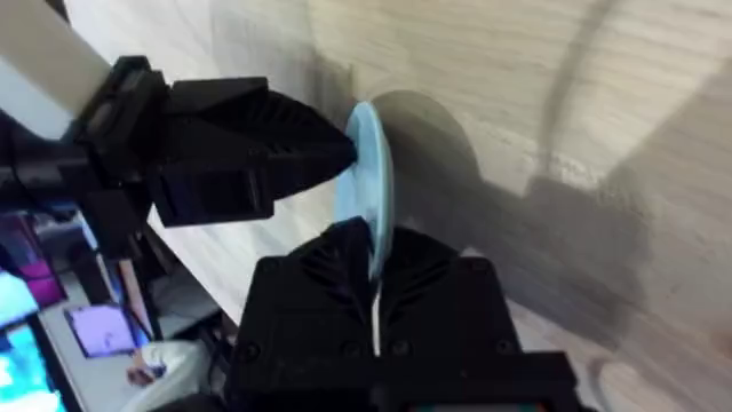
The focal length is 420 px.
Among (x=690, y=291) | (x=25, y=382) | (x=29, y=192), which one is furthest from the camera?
(x=25, y=382)

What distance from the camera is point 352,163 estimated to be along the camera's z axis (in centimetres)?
23.2

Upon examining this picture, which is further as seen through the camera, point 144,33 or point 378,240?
point 144,33

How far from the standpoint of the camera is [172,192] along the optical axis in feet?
0.618

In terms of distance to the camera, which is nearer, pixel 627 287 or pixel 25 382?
pixel 627 287

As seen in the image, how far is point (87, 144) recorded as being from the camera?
162mm

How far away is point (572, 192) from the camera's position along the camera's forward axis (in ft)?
0.561

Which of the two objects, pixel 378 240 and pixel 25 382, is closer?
pixel 378 240

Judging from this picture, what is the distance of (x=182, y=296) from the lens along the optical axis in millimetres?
2242

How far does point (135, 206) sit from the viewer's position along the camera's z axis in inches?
7.14

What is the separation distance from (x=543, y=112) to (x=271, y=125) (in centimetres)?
13.3

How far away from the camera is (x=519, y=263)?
0.201 m

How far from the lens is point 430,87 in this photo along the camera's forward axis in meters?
0.203

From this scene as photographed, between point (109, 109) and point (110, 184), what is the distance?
0.106ft

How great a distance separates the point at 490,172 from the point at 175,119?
0.151 metres

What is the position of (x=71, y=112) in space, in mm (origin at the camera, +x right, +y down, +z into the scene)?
(-123, -36, 171)

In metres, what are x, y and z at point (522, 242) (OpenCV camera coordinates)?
(0.071, 0.020, 0.196)

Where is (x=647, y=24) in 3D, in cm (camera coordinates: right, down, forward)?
(8.9, -5.6, 13.4)

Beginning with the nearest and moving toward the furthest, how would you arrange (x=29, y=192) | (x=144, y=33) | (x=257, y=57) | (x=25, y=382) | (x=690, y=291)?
(x=690, y=291) < (x=29, y=192) < (x=257, y=57) < (x=144, y=33) < (x=25, y=382)

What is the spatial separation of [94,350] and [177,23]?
184.9cm

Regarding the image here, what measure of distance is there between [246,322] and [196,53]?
31.8cm

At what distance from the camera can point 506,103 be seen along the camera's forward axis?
178 millimetres

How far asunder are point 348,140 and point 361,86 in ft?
0.108
